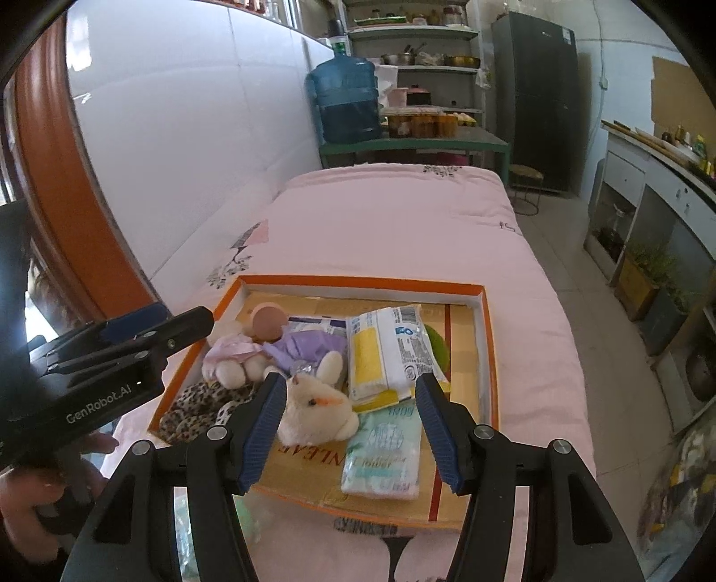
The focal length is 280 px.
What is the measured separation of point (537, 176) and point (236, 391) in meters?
1.911

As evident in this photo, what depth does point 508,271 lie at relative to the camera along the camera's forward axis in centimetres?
33.3

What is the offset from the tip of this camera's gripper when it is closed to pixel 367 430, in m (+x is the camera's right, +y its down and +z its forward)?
(0.009, 0.053, 0.055)

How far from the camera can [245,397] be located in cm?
21.7

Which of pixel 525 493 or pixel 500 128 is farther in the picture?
pixel 500 128

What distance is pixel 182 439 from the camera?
7.49 inches

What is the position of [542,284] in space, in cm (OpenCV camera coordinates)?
(25.5, -2.9, 30.9)

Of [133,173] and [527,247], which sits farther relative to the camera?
[527,247]

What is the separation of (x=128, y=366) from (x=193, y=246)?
1.298 feet

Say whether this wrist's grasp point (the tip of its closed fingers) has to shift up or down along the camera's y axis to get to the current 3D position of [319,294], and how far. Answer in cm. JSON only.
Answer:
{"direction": "up", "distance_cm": 5.1}

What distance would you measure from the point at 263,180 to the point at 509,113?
192.1cm

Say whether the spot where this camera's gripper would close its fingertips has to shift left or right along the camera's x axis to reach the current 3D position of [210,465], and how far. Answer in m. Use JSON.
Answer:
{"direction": "left", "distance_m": 0.041}

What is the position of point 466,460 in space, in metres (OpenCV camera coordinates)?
(0.033, 0.045, 0.067)

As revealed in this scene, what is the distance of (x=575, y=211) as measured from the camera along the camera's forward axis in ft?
4.882

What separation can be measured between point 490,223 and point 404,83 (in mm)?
2049

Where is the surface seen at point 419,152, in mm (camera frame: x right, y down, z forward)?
(424, -991, 1554)

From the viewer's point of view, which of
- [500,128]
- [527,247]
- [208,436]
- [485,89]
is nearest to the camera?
[208,436]

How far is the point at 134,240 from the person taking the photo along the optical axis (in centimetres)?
28.1

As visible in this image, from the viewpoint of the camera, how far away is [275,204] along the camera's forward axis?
59.2cm

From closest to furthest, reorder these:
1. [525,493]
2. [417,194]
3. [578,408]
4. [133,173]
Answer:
[525,493] < [578,408] < [133,173] < [417,194]

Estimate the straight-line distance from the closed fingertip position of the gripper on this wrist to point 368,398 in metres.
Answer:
0.073

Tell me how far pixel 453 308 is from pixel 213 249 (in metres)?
0.423

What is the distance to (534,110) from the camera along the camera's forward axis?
50.29 inches

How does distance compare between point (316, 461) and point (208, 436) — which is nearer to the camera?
point (208, 436)

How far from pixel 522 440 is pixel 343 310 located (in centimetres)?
23.0

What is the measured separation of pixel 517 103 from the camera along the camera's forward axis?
4.205 feet

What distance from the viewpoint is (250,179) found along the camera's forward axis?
1.856 feet
